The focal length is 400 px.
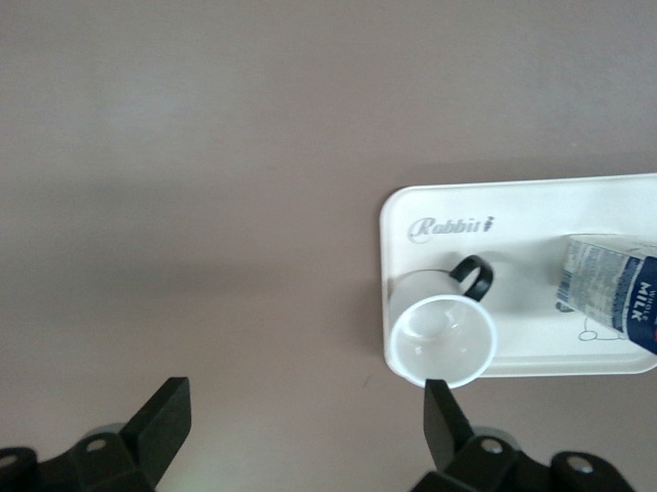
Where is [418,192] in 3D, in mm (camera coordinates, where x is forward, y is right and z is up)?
(406, 88, 59)

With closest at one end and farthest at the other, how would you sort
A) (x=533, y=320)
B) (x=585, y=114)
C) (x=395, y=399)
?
(x=585, y=114)
(x=533, y=320)
(x=395, y=399)

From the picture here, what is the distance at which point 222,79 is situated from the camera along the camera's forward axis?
39.3 centimetres

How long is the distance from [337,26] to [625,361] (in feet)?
1.548

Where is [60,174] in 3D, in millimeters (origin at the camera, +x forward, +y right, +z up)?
(430, -297, 83)

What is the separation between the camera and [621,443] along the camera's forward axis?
47.0 centimetres

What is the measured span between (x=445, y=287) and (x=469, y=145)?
145 mm

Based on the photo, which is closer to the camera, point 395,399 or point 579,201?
point 579,201

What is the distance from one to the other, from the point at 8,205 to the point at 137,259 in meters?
0.155

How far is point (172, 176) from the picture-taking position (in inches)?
16.64

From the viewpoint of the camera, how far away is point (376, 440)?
49.4 cm

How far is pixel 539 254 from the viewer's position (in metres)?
0.416

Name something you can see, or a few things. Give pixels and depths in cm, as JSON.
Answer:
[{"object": "milk", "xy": [615, 297], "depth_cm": 32.3}, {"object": "cup", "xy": [443, 341], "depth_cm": 44.2}, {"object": "tray", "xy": [534, 219], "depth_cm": 40.7}]

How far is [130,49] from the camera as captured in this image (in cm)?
39.1

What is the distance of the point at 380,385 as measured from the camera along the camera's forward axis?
473 millimetres

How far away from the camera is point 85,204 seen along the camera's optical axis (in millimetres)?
437

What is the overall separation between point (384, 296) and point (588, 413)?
0.283m

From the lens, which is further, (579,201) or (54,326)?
(54,326)
